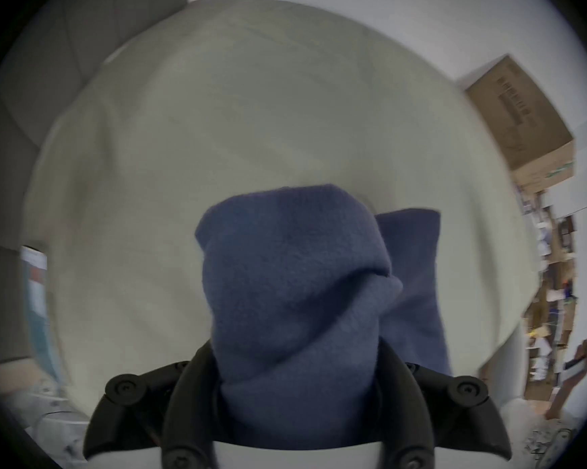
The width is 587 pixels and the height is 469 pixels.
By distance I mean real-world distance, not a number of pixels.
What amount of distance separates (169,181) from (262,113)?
0.112 meters

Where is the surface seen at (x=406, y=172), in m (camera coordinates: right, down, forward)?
(0.136, -0.075, 0.197)

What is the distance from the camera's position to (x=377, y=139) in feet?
0.648

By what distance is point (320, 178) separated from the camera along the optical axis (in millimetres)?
165

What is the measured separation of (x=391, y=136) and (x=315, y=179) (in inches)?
5.58

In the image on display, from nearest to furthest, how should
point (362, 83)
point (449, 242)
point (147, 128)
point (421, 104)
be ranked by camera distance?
point (147, 128), point (449, 242), point (362, 83), point (421, 104)

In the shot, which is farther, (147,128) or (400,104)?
(400,104)

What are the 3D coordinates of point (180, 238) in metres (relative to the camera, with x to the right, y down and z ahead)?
(-0.096, 0.003, 0.145)

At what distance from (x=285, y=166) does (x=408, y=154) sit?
0.555 feet

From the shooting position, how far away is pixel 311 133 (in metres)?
0.176

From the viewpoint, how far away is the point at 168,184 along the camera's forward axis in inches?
5.61

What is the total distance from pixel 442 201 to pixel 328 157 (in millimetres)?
171

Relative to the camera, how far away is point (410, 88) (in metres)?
0.276

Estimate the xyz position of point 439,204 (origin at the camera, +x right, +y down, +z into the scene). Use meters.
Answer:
(0.190, -0.039, 0.201)

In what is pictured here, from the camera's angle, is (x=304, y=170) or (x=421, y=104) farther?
(x=421, y=104)

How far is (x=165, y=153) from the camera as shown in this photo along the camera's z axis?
14.4cm

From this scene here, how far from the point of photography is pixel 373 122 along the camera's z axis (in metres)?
0.204

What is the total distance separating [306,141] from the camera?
0.171 metres

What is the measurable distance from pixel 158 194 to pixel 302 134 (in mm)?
147

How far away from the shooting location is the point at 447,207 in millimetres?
205

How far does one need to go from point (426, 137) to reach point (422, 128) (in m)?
0.023

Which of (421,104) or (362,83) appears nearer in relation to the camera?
(362,83)

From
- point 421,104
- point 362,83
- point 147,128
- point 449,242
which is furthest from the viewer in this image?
point 421,104
